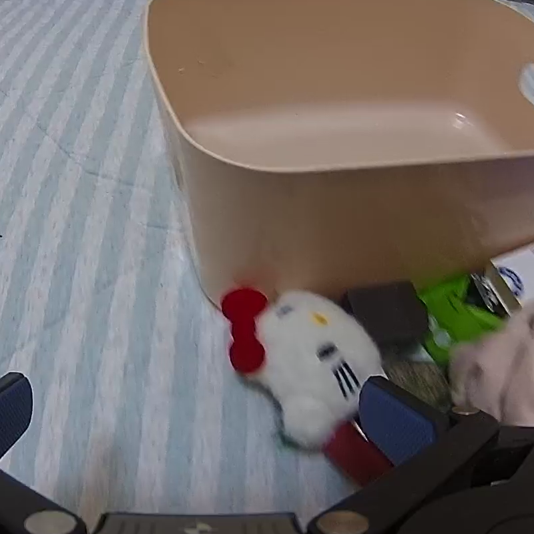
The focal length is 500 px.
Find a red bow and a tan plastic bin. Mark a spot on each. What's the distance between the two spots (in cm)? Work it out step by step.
Red bow: pixel (245, 351), depth ≈ 21.9 cm
Tan plastic bin: pixel (397, 218), depth ≈ 20.0 cm
Difference in the image plane ≈ 8.6 cm
Depth difference = 21.9 − 20.0 = 1.9 cm
Distance = √(difference in the image plane² + depth difference²) = √(8.6² + 1.9²) = 8.8 cm
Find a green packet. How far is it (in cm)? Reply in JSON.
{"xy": [460, 318], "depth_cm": 23.6}
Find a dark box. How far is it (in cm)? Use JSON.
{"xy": [386, 314], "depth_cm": 23.1}
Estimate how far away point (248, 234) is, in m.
0.204
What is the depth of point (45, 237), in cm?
29.1
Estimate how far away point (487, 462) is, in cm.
8.0
